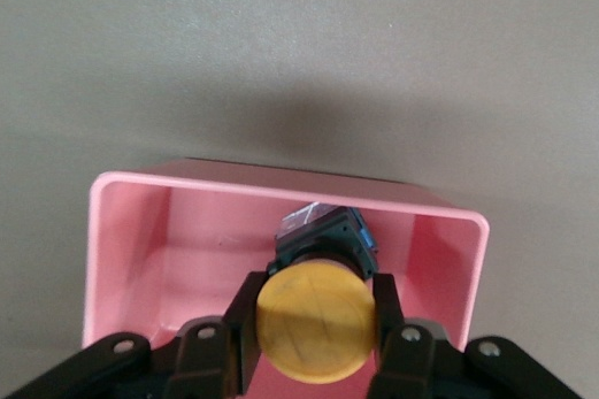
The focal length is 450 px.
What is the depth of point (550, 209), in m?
0.25
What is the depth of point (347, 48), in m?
0.23
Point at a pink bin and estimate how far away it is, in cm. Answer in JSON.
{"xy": [179, 229], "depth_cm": 22.6}
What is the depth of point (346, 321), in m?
0.14
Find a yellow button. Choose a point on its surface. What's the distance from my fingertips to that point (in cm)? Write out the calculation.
Where the fingertips would meet: at (323, 300), depth ≈ 16.4 cm
Yellow button: at (315, 306), depth ≈ 13.6 cm
Ahead = object depth − fingertip depth = 13.6 − 16.4 = -2.8 cm
Right of the fingertips ≈ 0.0 cm
Down from the fingertips ≈ -0.8 cm
Straight-line distance = √(ahead² + right² + down²) = √((-2.8)² + 0.0² + (-0.8)²) = 2.9 cm
